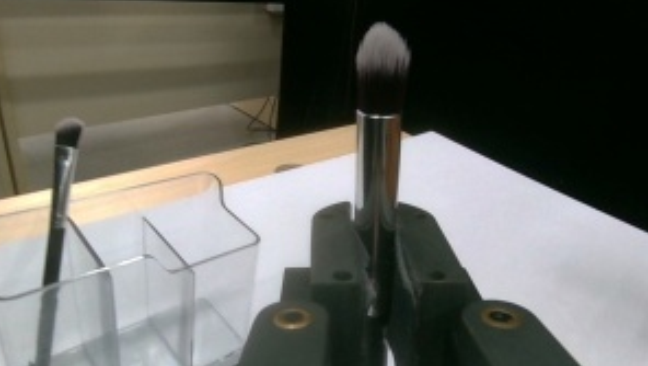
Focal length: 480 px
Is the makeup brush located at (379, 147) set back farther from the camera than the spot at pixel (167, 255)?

No

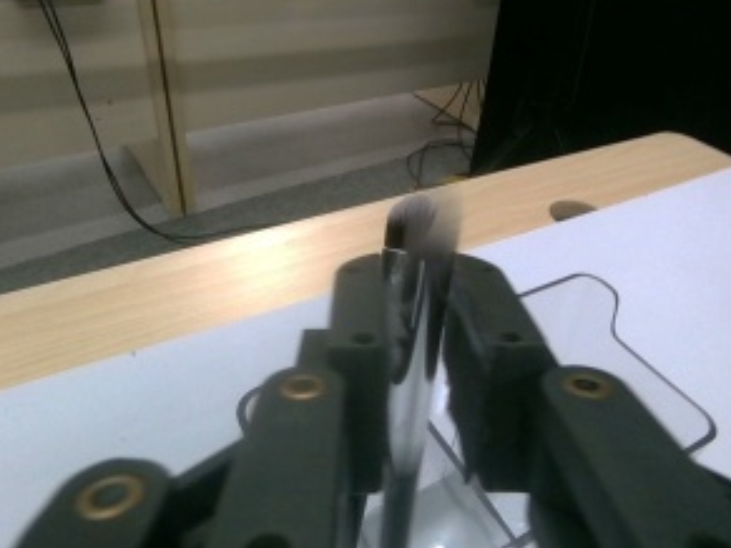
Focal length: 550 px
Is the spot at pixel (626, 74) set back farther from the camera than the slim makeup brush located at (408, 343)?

Yes

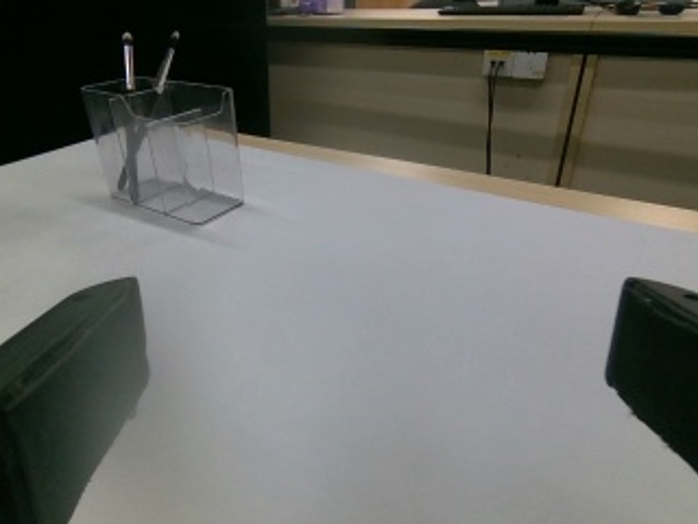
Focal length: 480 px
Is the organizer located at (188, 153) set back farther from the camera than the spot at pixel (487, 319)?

Yes

